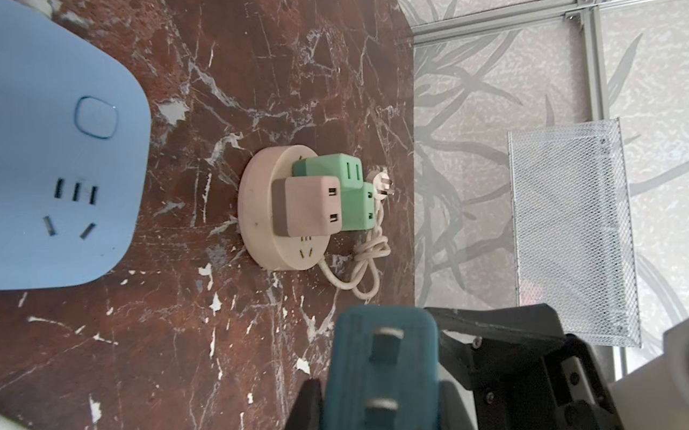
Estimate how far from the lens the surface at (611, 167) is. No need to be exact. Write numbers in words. Five hundred seventy-four millimetres.
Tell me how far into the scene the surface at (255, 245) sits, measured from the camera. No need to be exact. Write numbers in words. Two hundred ninety-one millimetres.
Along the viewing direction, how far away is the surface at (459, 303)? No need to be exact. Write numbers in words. Seven hundred thirty-nine millimetres.
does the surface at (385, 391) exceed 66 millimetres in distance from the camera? Yes.
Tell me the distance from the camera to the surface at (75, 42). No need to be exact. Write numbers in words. One hundred sixty-six millimetres.
